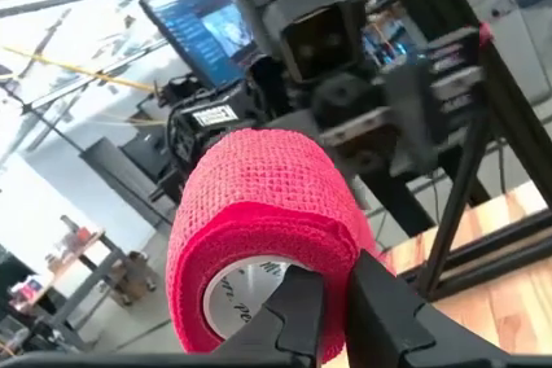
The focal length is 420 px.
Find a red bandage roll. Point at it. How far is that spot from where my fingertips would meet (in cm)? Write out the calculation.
Where the fingertips would meet: at (335, 271), depth: about 11.0 cm
Red bandage roll: at (271, 215), depth: about 9.6 cm
Ahead = object depth - fingertip depth = 9.6 - 11.0 = -1.4 cm
Right of the fingertips: about -1.6 cm
Down from the fingertips: about -1.5 cm
Total distance = sqrt(ahead^2 + right^2 + down^2) = sqrt((-1.4)^2 + (-1.6)^2 + (-1.5)^2) = 2.6 cm
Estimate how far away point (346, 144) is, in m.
0.270
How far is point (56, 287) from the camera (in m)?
4.127
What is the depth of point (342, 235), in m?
0.098
